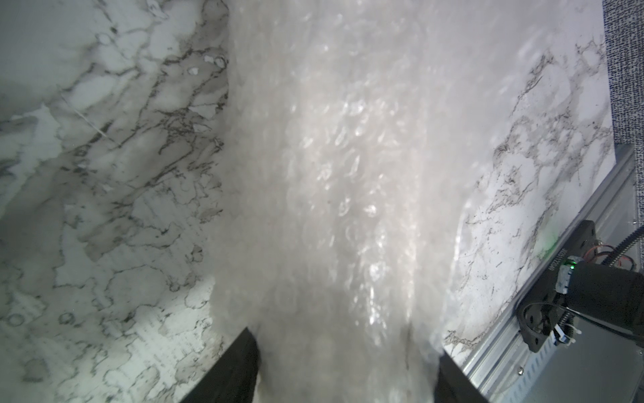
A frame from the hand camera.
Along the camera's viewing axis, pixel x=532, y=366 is 29.9 centimetres out.
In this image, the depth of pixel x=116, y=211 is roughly 10.1 centimetres.
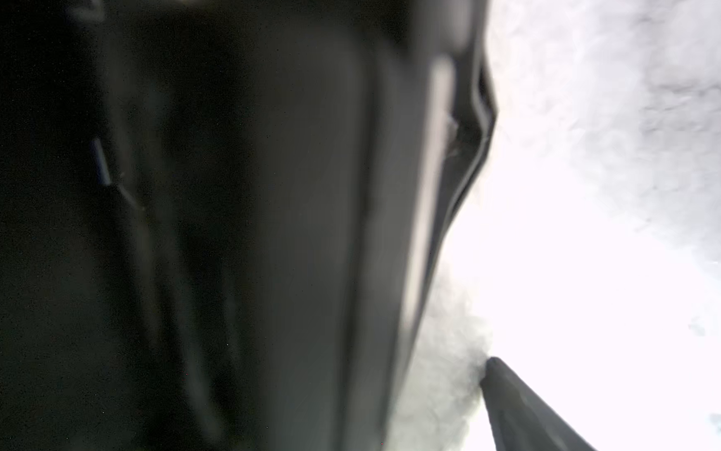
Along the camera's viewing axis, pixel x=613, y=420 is 10.7 centimetres out.
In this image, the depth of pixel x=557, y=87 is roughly 8.5 centimetres.
